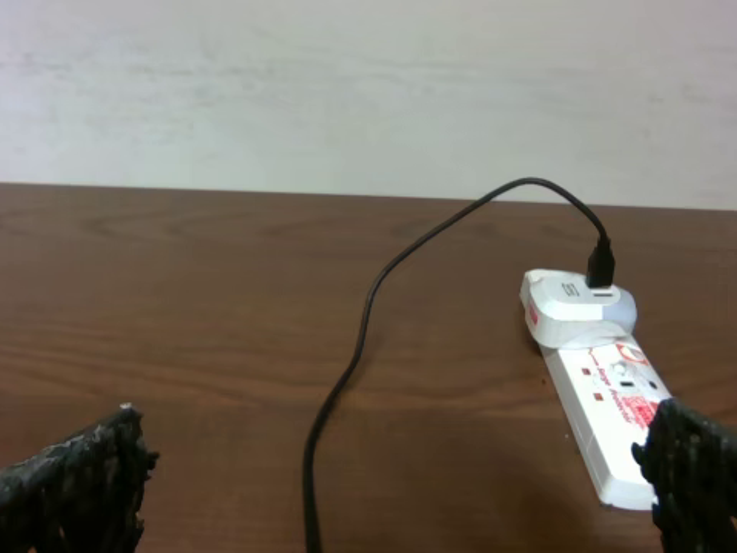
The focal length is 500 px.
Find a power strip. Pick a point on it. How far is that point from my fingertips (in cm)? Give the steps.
Where the fingertips would meet: at (384, 457), depth ≈ 9.5 cm
Power strip: at (610, 386), depth ≈ 30.2 cm
Forward = object depth - fingertip depth = 30.2 - 9.5 = 20.7 cm
Right of the fingertips ≈ 13.7 cm
Down from the fingertips ≈ 3.3 cm
Distance = sqrt(forward^2 + right^2 + down^2) = sqrt(20.7^2 + 13.7^2 + 3.3^2) = 25.0 cm
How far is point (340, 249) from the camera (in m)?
0.492
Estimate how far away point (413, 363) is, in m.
0.355
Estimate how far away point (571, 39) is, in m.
0.520
